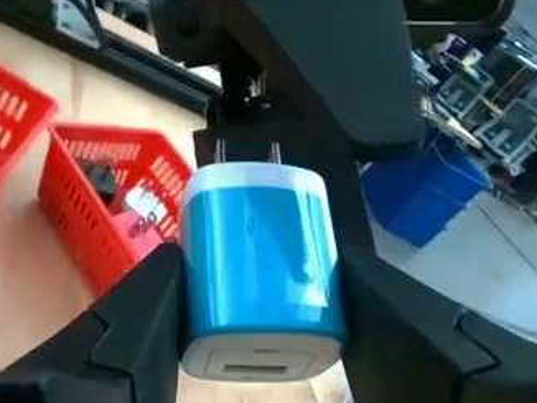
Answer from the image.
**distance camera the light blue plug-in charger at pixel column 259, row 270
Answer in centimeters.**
8.9

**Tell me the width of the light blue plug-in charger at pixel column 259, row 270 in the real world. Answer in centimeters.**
2.7

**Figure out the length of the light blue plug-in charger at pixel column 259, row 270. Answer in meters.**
0.042

